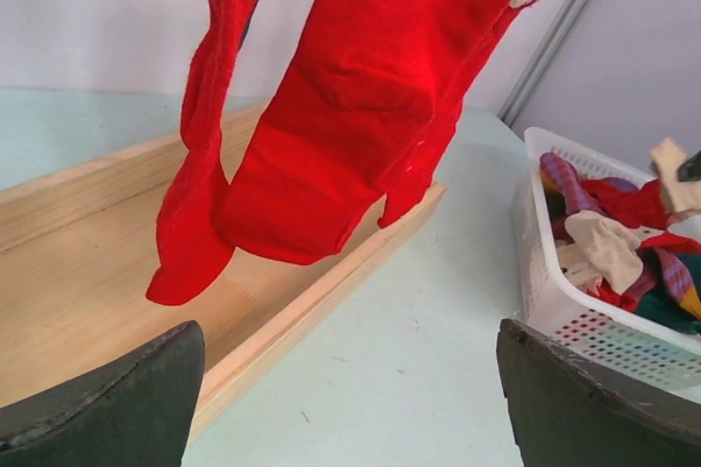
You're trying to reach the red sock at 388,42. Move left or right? right
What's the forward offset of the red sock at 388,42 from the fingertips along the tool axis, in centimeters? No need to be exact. ~11 cm
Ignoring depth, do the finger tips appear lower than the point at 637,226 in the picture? yes
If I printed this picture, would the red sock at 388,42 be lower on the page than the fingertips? no
